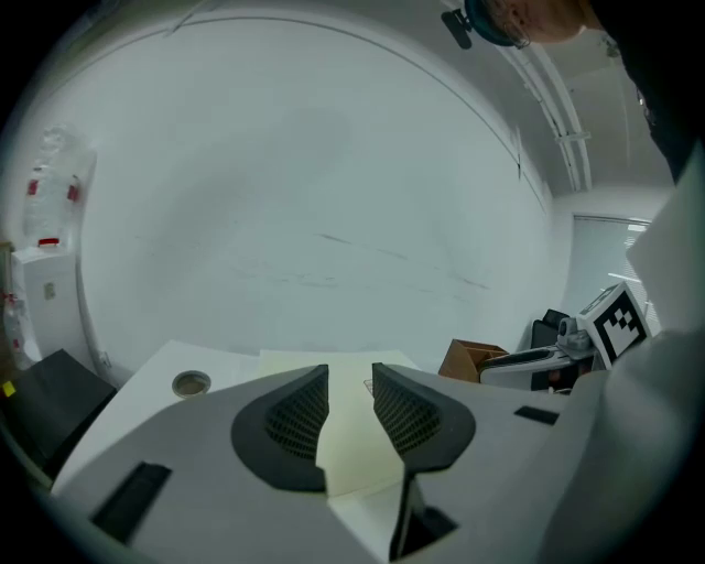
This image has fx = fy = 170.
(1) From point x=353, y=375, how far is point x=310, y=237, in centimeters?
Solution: My estimate is 40.1 centimeters.
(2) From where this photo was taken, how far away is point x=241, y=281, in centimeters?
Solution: The camera is 45.6 centimeters from point x=241, y=281.
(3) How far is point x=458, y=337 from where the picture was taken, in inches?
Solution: Its depth is about 32.7 inches.
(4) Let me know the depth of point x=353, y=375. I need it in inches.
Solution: Estimated at 10.7 inches.
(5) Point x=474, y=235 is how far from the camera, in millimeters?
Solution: 724 millimeters, roughly.
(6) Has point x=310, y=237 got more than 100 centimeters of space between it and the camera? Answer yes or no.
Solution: no
